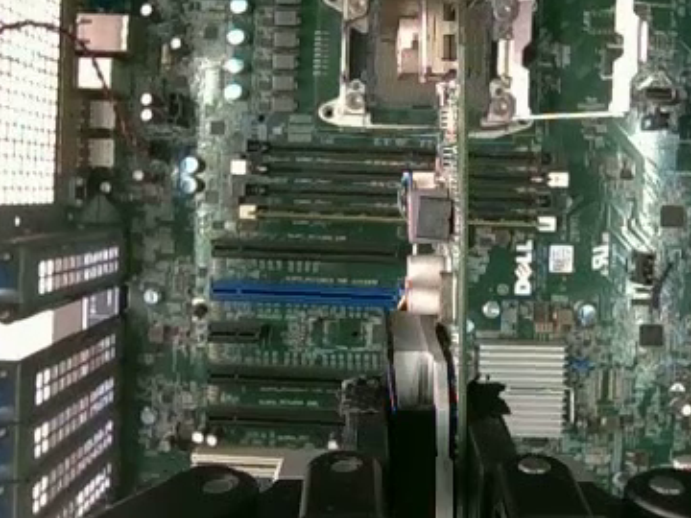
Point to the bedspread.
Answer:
No bedspread in this image
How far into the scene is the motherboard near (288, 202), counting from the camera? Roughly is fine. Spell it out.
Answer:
Fourteen inches
